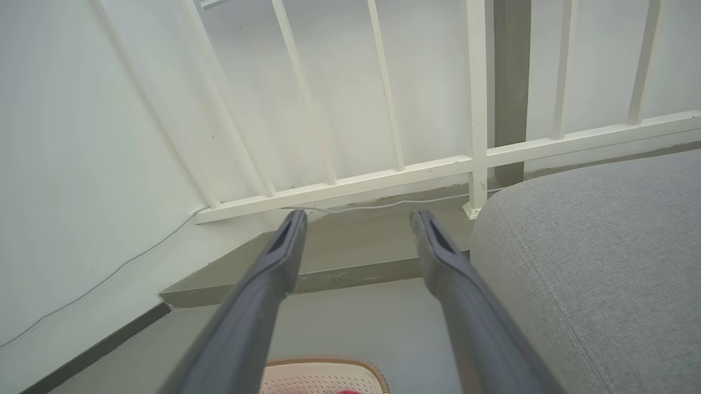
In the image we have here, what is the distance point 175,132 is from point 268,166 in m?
0.33

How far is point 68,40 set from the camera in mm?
601

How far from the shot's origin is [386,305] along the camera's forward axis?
69.6cm

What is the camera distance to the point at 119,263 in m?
0.77

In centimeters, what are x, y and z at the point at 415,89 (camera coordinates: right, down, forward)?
(21.1, -34.6, 86.8)

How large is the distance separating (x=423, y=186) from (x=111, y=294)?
1.06 m

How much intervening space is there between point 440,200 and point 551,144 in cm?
35.1

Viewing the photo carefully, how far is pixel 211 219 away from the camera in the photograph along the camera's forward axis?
0.87 meters

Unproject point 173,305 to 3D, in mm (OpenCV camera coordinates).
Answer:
(-593, 366, 884)

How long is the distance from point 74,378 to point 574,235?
4.108ft

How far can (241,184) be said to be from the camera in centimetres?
94.9

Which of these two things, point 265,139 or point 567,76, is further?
point 265,139

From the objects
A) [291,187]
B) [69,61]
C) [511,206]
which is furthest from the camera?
[291,187]

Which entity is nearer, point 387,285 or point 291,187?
point 387,285

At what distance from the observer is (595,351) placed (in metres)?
0.22

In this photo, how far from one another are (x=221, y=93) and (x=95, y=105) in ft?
1.06

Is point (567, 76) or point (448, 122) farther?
point (448, 122)

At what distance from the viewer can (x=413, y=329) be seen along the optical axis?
619mm

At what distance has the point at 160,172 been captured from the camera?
78.5 cm

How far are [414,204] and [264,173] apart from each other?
512 mm

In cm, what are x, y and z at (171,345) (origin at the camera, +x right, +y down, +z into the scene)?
(-51.8, 43.4, 75.8)

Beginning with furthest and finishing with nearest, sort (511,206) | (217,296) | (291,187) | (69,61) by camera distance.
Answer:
(291,187)
(217,296)
(69,61)
(511,206)

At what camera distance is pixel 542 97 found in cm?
81.6
